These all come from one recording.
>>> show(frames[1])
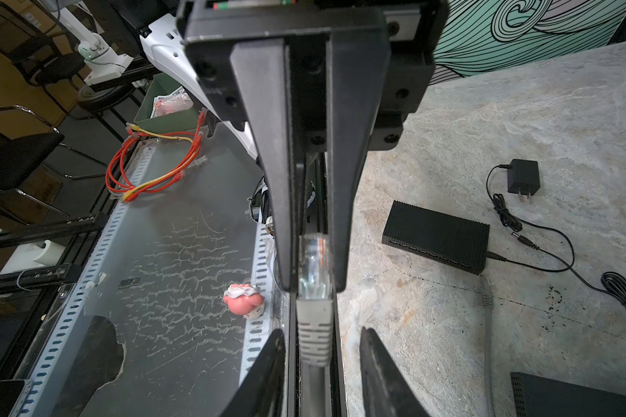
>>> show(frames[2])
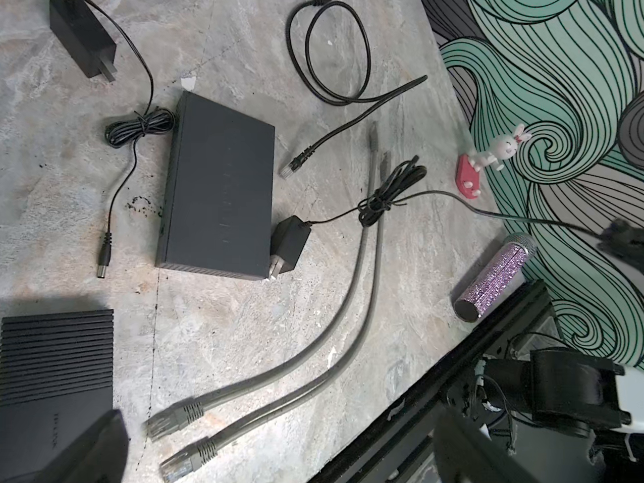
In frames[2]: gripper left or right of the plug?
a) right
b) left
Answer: a
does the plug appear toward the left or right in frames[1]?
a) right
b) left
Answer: a
